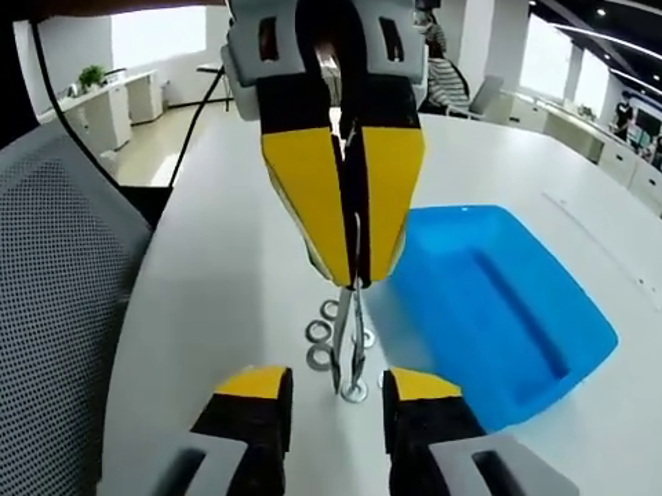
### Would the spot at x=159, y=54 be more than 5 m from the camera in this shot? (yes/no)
no

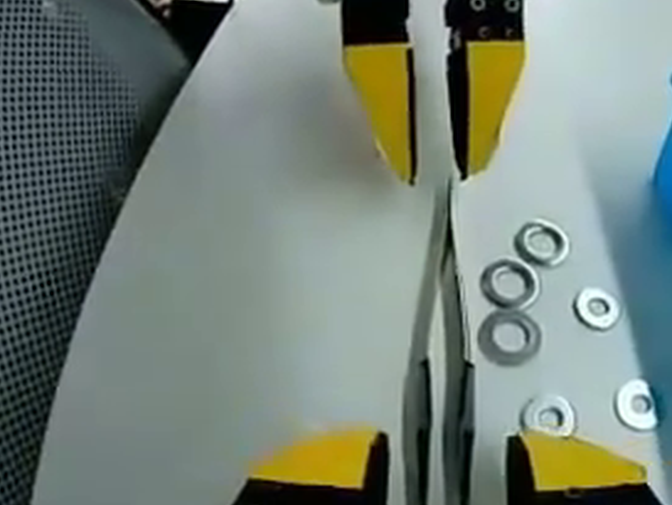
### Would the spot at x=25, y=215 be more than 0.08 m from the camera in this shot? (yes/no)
yes

